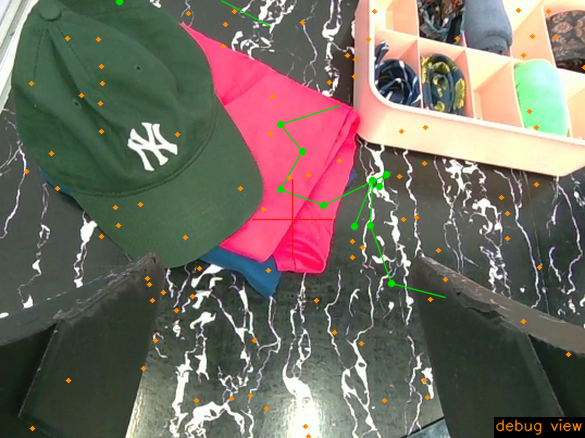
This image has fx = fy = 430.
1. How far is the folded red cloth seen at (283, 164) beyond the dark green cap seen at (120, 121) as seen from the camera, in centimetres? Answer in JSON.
{"estimate_cm": 8.5}
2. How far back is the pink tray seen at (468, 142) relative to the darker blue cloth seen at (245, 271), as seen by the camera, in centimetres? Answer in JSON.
{"estimate_cm": 8.0}
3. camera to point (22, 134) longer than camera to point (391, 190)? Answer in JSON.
{"estimate": false}
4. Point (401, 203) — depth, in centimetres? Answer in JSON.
{"estimate_cm": 46.6}
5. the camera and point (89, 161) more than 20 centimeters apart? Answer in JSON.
{"estimate": true}
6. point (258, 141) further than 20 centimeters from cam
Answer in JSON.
{"estimate": true}
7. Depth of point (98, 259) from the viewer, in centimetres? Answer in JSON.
{"estimate_cm": 38.4}
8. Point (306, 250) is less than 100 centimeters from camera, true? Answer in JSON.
{"estimate": true}
